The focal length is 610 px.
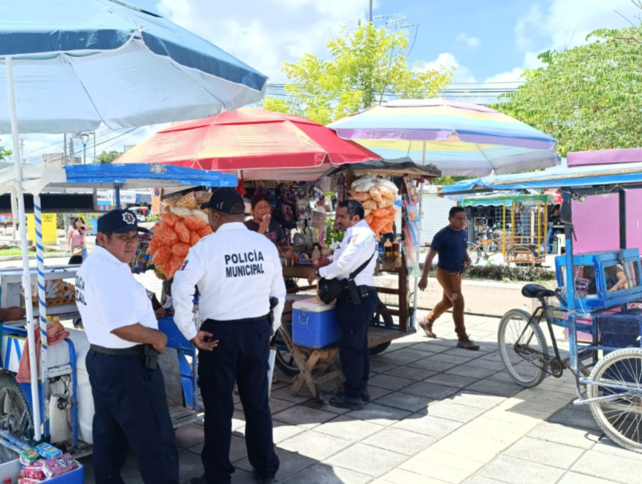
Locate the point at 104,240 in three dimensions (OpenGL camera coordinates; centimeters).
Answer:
(-120, 1, -332)

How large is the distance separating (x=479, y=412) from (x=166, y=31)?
4.25 metres

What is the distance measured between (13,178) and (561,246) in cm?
2149

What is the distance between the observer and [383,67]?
51.4 feet

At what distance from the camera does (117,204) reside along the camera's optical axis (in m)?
5.19

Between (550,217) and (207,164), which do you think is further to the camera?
(550,217)

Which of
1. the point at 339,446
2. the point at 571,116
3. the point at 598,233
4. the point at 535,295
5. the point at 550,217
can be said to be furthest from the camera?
the point at 550,217

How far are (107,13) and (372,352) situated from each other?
17.9 ft

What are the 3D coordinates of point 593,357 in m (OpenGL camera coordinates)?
(2.38, -1.01, -5.66)

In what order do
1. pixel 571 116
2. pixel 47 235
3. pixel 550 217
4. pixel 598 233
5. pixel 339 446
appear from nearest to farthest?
pixel 339 446 → pixel 598 233 → pixel 571 116 → pixel 550 217 → pixel 47 235

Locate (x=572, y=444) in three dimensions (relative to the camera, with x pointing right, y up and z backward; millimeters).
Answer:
(1917, -1559, -4929)

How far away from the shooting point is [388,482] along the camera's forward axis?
4.19 meters

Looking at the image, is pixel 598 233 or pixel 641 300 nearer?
pixel 641 300

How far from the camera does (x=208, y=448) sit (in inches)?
154

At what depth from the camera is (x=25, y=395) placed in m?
3.92

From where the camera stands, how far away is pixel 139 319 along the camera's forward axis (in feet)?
10.6

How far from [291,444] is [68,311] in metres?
2.05

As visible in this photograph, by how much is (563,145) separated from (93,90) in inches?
515

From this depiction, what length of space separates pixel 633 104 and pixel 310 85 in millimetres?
7251

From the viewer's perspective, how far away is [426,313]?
35.7 ft

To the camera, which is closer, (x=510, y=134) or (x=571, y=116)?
(x=510, y=134)

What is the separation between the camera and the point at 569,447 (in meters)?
4.86

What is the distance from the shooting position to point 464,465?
449 cm
